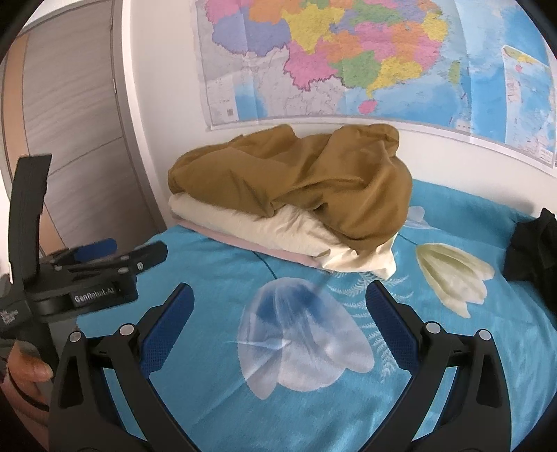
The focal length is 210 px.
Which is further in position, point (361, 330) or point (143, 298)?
point (143, 298)

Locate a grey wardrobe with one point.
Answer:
[80, 139]

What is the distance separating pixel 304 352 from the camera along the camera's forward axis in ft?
0.540

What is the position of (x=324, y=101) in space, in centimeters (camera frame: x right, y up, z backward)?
(9.0, 24.2, -35.1)

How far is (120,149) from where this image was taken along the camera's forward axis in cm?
90.5

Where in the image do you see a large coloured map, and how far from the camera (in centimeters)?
(348, 59), 27.3 centimeters

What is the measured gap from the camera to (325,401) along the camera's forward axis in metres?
0.122

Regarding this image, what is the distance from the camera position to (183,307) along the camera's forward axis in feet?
0.300

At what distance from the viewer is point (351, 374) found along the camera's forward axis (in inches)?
5.44

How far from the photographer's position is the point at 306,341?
0.570 feet

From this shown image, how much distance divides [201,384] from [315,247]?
0.174m

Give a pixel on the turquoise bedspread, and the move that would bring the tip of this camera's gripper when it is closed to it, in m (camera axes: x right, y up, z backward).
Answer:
(209, 400), offset (-0.057, -0.105, 0.002)

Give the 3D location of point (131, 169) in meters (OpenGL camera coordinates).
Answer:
(-0.858, 0.347, -1.021)

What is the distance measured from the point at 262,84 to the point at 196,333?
488mm

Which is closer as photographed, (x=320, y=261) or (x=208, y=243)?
(x=320, y=261)

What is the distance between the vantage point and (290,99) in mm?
390

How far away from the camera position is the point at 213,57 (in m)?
0.428

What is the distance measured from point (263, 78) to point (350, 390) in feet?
1.788

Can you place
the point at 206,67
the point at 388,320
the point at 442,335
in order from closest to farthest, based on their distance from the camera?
the point at 442,335, the point at 388,320, the point at 206,67

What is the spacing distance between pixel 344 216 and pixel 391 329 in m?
0.128
